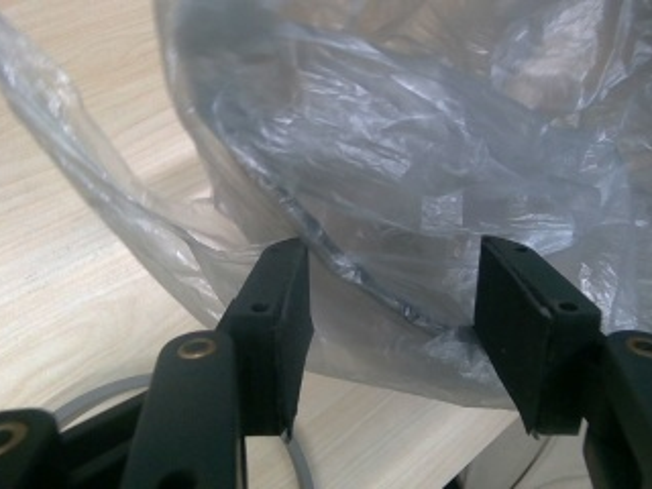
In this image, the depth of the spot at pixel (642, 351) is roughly 6.4 cm.
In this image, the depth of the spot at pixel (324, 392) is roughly 34.1 cm.
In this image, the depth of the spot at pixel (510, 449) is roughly 44.5 cm.
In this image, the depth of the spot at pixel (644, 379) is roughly 5.8 cm.
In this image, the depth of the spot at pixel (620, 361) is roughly 6.2 cm.
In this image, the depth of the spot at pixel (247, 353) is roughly 7.3 cm.
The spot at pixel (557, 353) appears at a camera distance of 7.2 cm.
